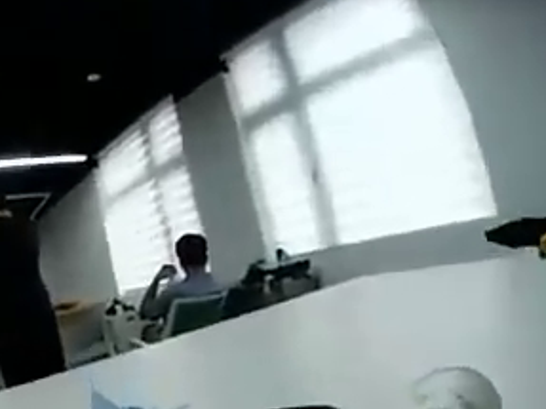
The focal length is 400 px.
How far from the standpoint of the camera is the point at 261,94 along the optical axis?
310.4cm

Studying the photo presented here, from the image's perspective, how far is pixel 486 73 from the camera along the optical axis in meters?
1.983

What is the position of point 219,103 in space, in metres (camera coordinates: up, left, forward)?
(0.877, 0.428, 3.380)

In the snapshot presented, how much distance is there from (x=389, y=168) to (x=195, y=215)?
1.862 metres

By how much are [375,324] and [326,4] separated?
2.566 m

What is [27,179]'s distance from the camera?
15.074 feet

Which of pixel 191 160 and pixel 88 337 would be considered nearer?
pixel 88 337

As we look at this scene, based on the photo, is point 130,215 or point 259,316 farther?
point 130,215

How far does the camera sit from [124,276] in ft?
14.516

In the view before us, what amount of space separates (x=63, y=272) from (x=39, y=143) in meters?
1.881

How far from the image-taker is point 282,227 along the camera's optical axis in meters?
2.987

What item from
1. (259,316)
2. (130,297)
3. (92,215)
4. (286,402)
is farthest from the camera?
(92,215)

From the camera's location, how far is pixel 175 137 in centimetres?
376.0

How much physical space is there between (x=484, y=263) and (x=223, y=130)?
247.6 cm

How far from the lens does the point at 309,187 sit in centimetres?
284.6

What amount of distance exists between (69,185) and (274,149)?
3420mm

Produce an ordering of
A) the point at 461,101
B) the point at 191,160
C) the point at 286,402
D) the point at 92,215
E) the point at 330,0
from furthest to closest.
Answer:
the point at 92,215 → the point at 191,160 → the point at 330,0 → the point at 461,101 → the point at 286,402

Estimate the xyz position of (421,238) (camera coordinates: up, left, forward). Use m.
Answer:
(-0.167, -0.891, 2.298)

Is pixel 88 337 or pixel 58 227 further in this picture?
pixel 58 227

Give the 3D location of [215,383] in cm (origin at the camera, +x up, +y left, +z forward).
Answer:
(-27.4, 8.5, 57.3)

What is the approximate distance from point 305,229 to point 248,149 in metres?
0.829

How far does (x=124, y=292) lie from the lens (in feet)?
14.566

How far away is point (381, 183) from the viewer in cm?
248.6
